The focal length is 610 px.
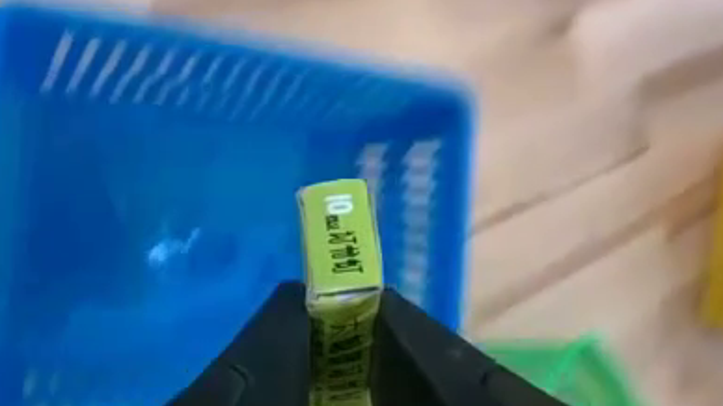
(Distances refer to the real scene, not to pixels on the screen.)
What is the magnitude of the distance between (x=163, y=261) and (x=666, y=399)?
1.110ft

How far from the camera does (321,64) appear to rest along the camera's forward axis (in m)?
0.181

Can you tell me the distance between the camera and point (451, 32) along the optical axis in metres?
0.297

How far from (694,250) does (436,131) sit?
276 mm

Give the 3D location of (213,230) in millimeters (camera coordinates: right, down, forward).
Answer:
(-57, 10, 224)

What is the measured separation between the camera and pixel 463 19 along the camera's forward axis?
0.987ft

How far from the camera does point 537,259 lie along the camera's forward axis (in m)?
0.333

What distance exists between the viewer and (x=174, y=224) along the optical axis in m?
0.215

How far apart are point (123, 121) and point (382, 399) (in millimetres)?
153

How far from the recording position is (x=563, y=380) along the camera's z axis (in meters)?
0.250

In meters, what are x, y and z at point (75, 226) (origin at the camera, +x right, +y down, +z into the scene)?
(-0.097, 0.008, 0.194)

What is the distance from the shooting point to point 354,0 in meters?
0.264

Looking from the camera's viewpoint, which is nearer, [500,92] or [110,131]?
[110,131]

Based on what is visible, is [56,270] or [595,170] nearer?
[56,270]

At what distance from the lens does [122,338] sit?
0.668 ft

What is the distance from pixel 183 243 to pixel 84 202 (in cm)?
3.9

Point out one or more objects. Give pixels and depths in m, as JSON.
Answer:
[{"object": "small yellow-green stapler", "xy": [336, 244], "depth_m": 0.105}]

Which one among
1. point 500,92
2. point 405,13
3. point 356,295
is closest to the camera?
point 356,295
